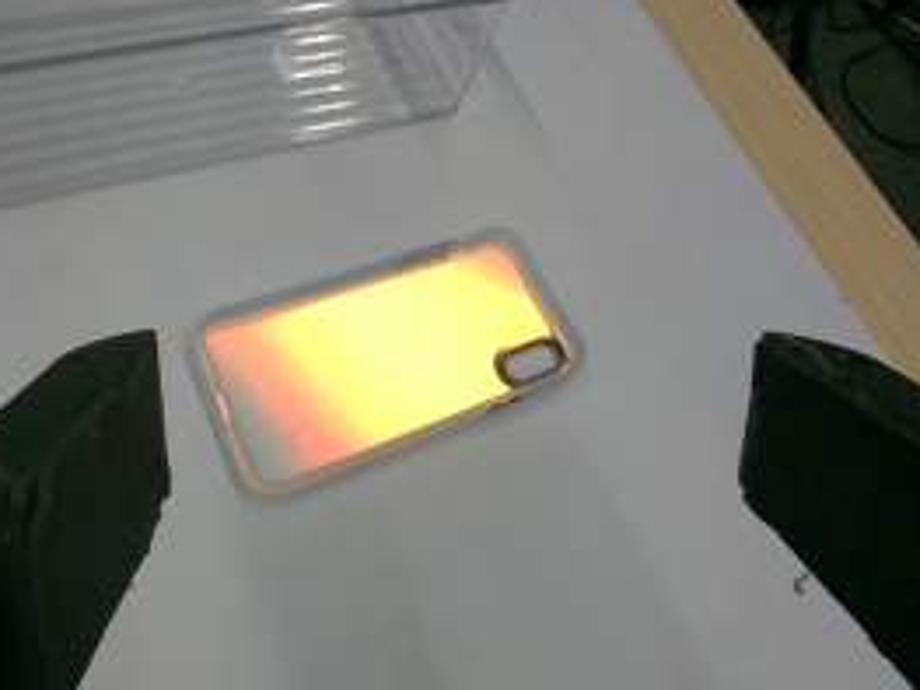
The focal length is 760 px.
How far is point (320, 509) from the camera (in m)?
0.269
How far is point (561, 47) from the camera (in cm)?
40.1
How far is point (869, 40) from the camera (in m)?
1.564
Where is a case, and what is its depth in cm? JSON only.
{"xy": [386, 362], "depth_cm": 29.9}
